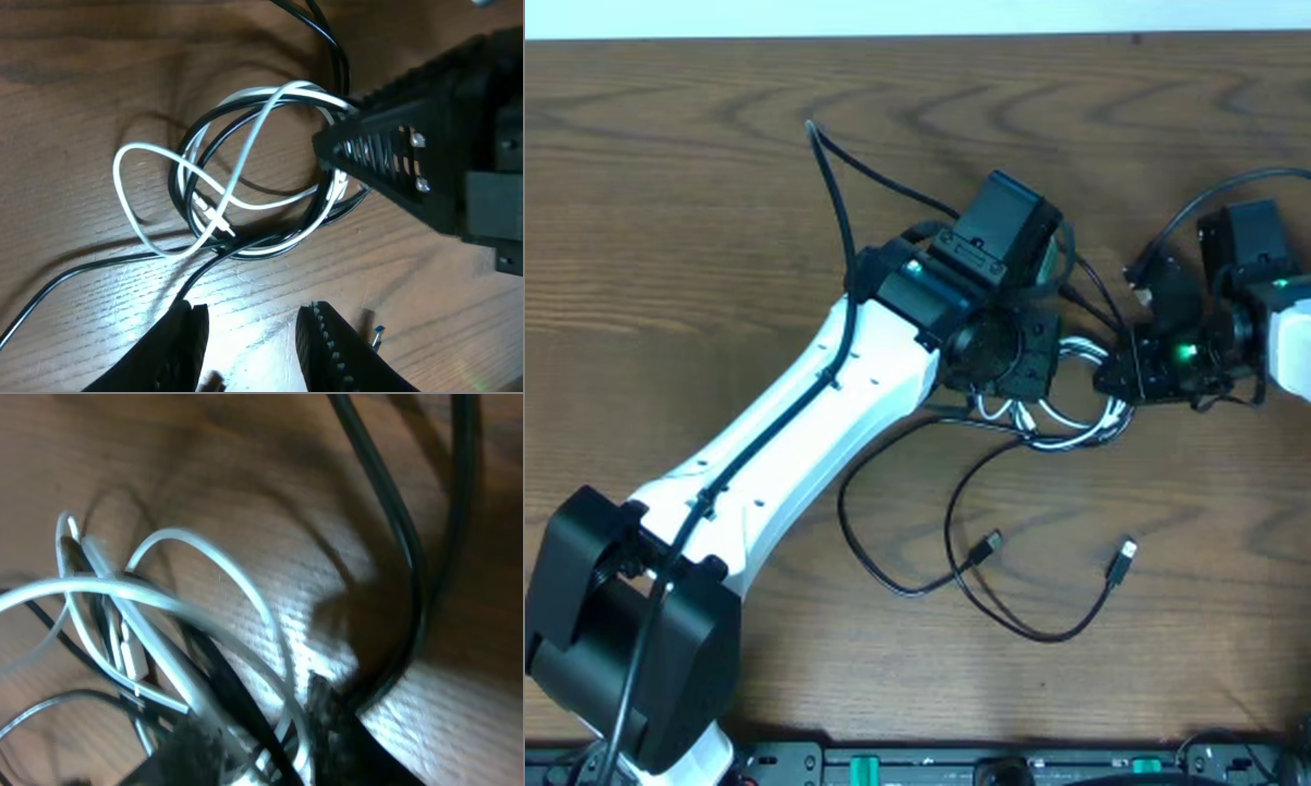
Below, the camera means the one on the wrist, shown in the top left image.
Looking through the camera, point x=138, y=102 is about 19.1 cm away.
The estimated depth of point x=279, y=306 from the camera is 24.3 cm.
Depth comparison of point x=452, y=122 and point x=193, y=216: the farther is point x=193, y=216.
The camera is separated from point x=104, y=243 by 20.0 cm.
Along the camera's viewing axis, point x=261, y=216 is 22.6 cm out.
